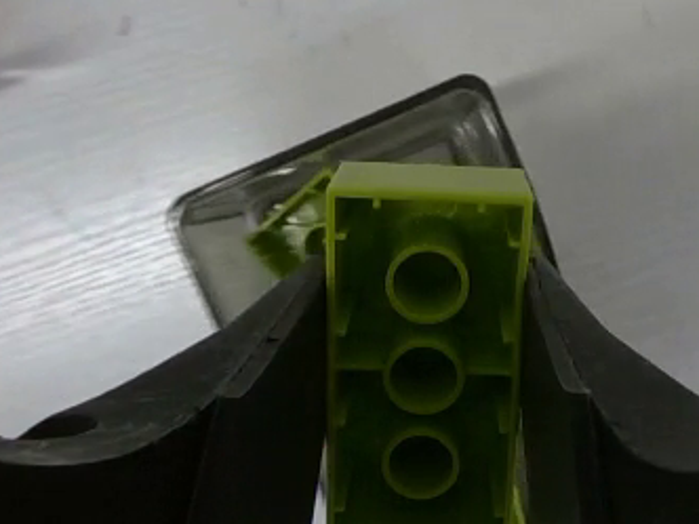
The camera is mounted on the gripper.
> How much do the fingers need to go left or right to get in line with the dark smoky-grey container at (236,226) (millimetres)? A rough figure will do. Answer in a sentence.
To be in line with the dark smoky-grey container at (236,226), the fingertips should slide 47 millimeters to the left.
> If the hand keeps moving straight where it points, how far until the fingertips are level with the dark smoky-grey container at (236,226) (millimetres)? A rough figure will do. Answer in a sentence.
Along the gripper's pointing direction, the dark smoky-grey container at (236,226) lies ahead of the fingertips by 35 millimeters.
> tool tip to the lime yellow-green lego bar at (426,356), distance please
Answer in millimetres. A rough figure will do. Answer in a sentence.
The straight-line distance between the gripper tips and the lime yellow-green lego bar at (426,356) is 16 millimeters.
